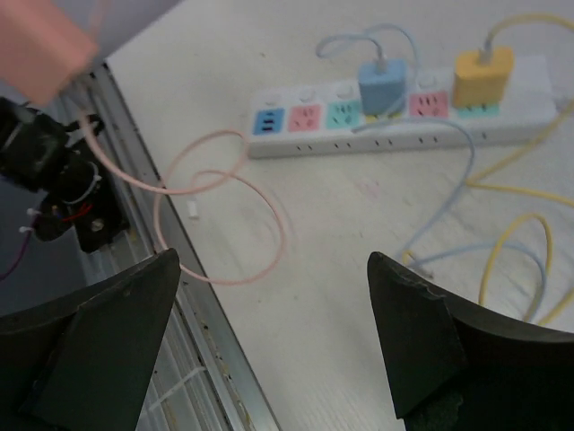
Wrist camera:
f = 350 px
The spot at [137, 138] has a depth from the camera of 52.3 cm.
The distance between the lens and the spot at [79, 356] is 8.0 cm.
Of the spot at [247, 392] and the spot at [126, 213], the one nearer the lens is the spot at [247, 392].
